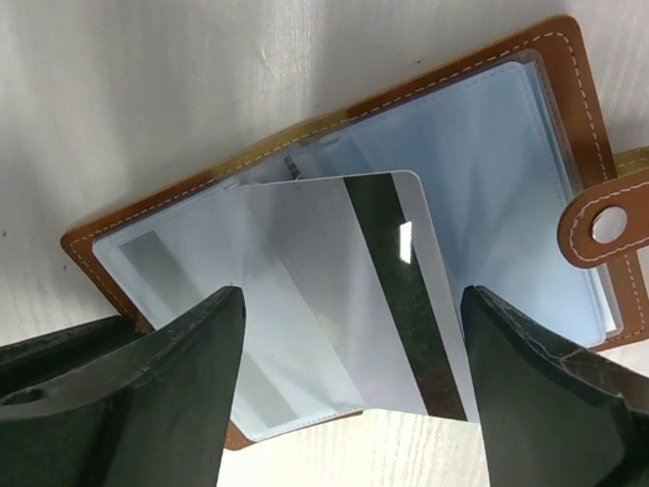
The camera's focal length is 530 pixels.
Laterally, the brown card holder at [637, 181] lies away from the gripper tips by 0.071 metres right.
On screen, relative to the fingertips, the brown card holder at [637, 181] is higher.
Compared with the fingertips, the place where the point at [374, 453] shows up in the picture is lower.
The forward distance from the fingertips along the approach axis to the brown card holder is 0.012 metres.
